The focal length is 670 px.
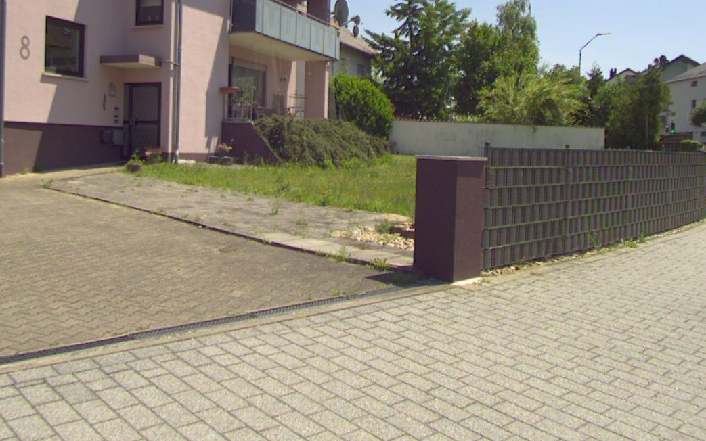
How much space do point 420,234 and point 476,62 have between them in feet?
111

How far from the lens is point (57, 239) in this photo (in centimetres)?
734

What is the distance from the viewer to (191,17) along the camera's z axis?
1756 centimetres

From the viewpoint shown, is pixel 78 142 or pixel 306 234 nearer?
pixel 306 234

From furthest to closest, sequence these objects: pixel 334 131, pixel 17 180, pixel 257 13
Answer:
pixel 334 131 → pixel 257 13 → pixel 17 180

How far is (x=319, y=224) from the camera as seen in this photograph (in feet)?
30.9

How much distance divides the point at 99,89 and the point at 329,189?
292 inches

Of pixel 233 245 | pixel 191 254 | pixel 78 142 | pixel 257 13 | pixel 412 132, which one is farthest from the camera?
pixel 412 132

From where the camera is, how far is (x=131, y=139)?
17490 millimetres

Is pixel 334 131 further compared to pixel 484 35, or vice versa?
pixel 484 35

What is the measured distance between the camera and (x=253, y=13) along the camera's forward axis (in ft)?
62.9

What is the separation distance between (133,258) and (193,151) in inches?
466

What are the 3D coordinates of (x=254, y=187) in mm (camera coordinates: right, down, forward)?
(-1983, -635, 13329)

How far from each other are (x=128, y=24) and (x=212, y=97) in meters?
3.13

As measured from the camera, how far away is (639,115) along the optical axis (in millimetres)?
36759

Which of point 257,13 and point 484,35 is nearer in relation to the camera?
point 257,13

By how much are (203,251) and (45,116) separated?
9.78m

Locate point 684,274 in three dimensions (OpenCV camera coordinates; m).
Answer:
(3.46, 0.52, 7.71)

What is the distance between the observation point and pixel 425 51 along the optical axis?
46171mm

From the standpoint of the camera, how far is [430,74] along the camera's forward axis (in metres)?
46.6

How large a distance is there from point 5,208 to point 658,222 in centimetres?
991

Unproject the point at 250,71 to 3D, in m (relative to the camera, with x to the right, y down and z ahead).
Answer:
(-3.76, -5.30, 24.29)

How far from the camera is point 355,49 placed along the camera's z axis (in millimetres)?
44714
